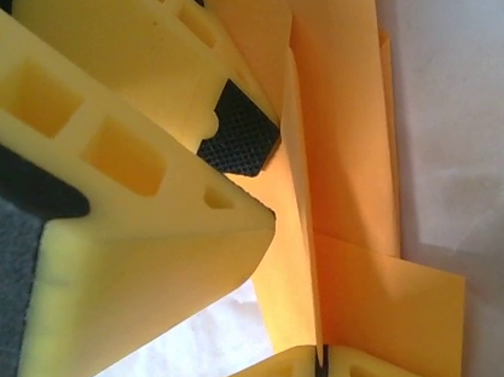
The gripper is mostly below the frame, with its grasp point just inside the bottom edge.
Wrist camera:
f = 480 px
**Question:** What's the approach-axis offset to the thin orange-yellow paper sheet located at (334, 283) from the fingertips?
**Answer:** 8 millimeters or so.

